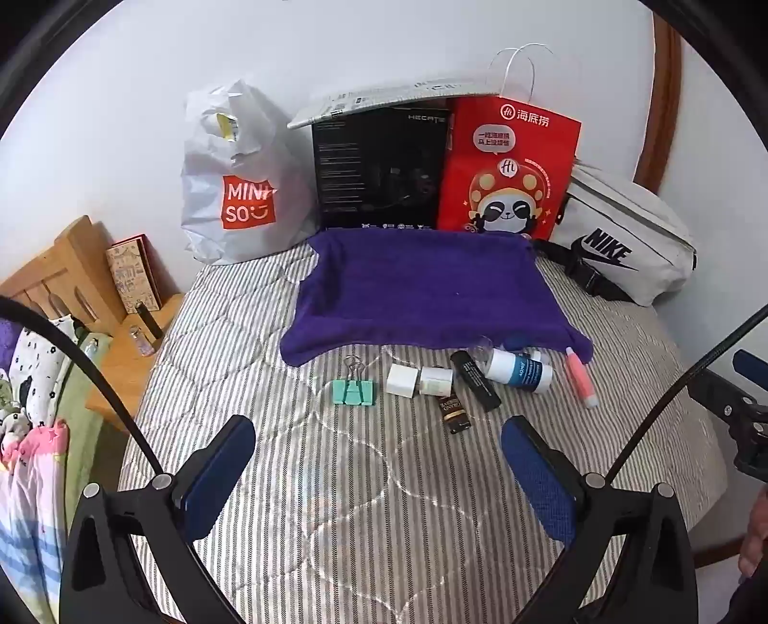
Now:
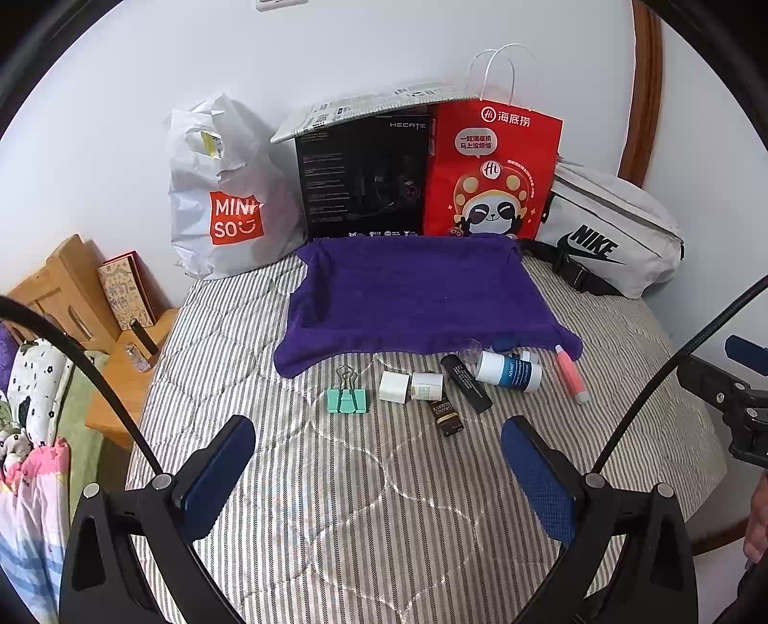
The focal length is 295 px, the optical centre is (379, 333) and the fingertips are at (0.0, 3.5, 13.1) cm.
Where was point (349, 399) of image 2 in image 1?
[355, 391]
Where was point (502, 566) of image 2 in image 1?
[503, 570]
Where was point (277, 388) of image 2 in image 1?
[282, 376]
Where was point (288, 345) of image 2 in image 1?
[295, 333]
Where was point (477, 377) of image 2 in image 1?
[487, 374]
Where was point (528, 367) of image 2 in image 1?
[538, 368]
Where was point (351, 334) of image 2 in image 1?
[360, 325]
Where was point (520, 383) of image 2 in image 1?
[529, 383]
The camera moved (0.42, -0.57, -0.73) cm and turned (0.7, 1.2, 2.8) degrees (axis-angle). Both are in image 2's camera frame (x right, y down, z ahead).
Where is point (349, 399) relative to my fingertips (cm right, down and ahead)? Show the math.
Match in image 1: (355, 391)
Lens distortion: small
Corrected for the turn = (355, 391) rotated by (-0.7, -1.2, -2.8) degrees = (352, 396)
Shift in x = 352 - 349 = 3 px, too small to triangulate
Estimated depth ≈ 30.6 cm
Right of the camera ≈ -3.2 cm
Down from the camera ≈ 7.0 cm
From the fingertips = (right, down, depth) - fingertips = (-3.2, 7.0, 30.6) - (0.0, 3.5, 13.1) = (-3.2, 3.5, 17.5) cm
Between the fingers? no
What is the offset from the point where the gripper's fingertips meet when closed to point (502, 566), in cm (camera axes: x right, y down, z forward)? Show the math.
Match in image 1: (503, 570)
Lens distortion: too large to triangulate
Estimated depth ≈ 19.2 cm
Right of the camera ≈ 11.4 cm
Down from the camera ≈ 21.7 cm
From the fingertips = (right, down, depth) - fingertips = (11.4, 21.7, 19.2) - (0.0, 3.5, 13.1) = (11.4, 18.2, 6.1) cm
Between the fingers? no
